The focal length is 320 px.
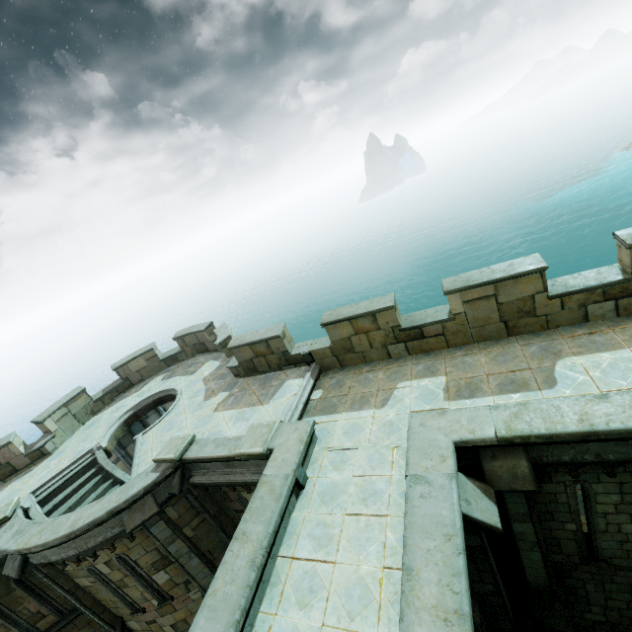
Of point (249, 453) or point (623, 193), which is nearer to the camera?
point (249, 453)

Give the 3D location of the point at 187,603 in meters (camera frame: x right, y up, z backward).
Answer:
(-4.22, -9.42, -10.34)

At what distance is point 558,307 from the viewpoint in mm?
7848

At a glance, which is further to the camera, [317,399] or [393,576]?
[317,399]

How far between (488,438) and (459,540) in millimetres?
1839

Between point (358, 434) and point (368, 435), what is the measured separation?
0.93 ft

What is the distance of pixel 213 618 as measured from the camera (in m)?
4.86

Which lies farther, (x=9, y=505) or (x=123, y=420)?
(x=123, y=420)

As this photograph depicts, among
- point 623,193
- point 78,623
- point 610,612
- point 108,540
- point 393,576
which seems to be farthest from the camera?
point 623,193

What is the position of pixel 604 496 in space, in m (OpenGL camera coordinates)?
(5.39, -3.36, -5.89)

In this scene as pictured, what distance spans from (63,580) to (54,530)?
2525 millimetres

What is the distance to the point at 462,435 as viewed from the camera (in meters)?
5.82

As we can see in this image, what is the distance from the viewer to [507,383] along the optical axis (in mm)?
7211

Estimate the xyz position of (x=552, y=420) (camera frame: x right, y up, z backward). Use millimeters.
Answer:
(4014, -1768, -5363)

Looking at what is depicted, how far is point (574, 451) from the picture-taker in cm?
537

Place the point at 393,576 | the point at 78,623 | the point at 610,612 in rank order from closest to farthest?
the point at 393,576 → the point at 610,612 → the point at 78,623

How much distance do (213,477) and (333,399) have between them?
13.5 ft

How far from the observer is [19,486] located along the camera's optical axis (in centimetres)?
1219

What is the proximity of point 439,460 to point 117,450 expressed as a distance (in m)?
17.2

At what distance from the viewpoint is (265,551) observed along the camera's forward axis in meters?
5.52

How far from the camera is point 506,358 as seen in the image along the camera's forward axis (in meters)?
7.88

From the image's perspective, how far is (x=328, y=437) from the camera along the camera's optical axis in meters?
8.07

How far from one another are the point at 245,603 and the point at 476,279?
821cm
